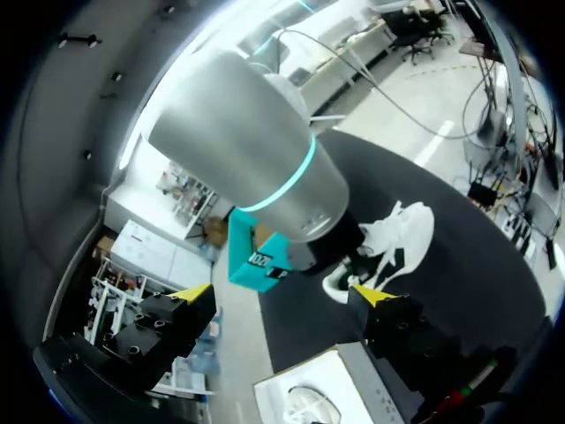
Question: Can you see whether point (207, 208) or point (318, 106) is farther from the camera? Answer in JSON.
Answer: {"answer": "point (207, 208)"}

Question: how far behind point (301, 205), depth-wise, is point (150, 160)? Use m. Answer in JSON.
Answer: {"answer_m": 2.57}

Question: Please report the distance between the lens and point (187, 361). Use m. Answer in JSON.
Answer: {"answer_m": 1.55}

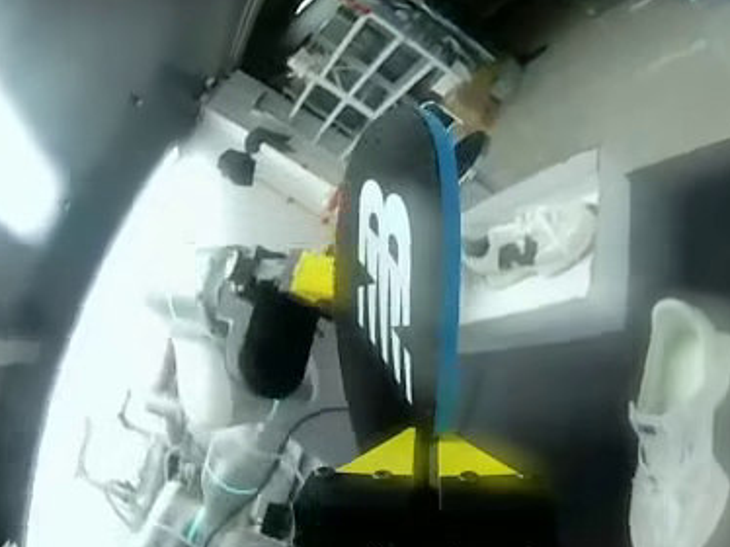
Question: Can you see whether point (678, 446) or point (262, 71) is farther from the camera? Answer in JSON.
Answer: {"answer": "point (262, 71)"}

Question: how far behind point (623, 147), depth-wise, is point (260, 211)? Use m. Answer in JSON.
Answer: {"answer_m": 3.07}

Question: Please report the distance between the lens and point (266, 393). Use m. Answer in JSON.
Answer: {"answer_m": 0.32}

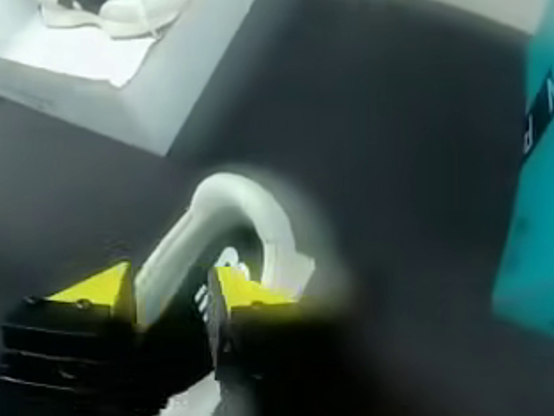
Question: Can you see whether point (197, 162) or point (103, 86) is farther from the camera? Answer in JSON.
Answer: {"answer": "point (197, 162)"}

Question: how far behind point (430, 100), depth-wise, is point (4, 48)? Use m. Answer in JSON.
Answer: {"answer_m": 0.09}

Question: Please report the distance between the lens and point (221, 68). Use m. Answer in JSON.
Answer: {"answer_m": 0.37}

